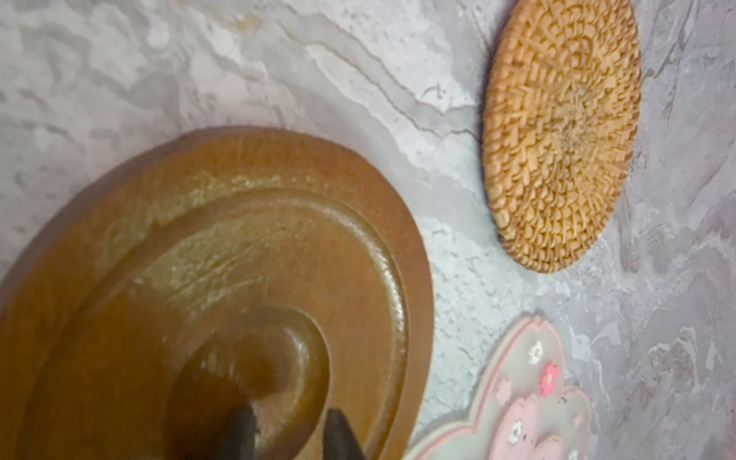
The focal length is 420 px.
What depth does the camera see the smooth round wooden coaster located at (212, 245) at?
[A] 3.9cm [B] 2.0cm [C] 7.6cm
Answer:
C
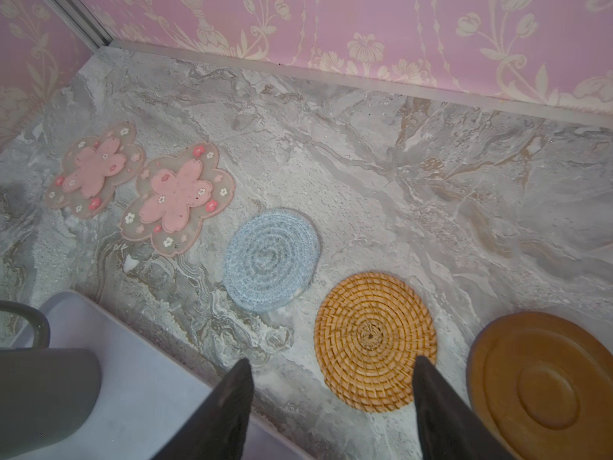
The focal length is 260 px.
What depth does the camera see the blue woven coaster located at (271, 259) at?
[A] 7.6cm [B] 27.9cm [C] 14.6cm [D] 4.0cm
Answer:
B
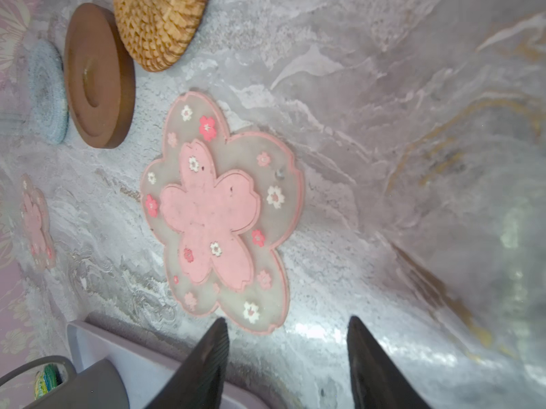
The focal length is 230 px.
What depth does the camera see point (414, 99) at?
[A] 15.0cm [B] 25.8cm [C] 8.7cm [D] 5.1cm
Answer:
C
